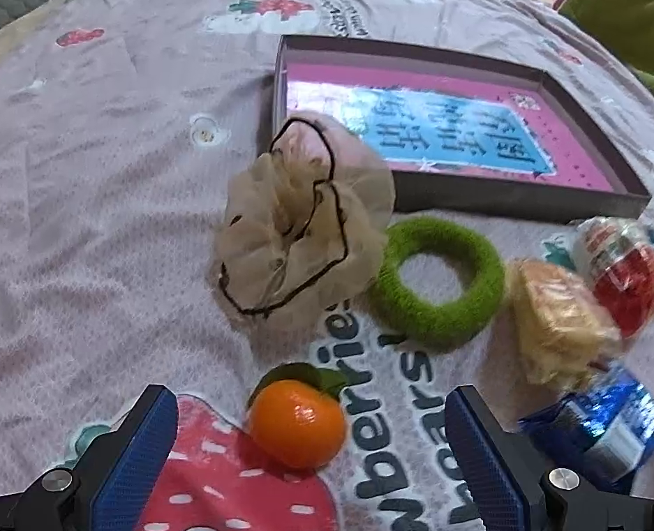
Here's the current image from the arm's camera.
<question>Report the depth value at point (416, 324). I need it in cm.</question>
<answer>about 19.9cm</answer>
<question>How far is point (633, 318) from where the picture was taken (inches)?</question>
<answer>about 7.7in</answer>
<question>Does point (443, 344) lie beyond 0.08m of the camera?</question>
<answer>yes</answer>
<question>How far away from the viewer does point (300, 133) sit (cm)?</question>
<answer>about 21.9cm</answer>
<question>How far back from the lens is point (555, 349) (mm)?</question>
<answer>about 154mm</answer>
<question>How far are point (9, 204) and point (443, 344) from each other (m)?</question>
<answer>about 0.285m</answer>
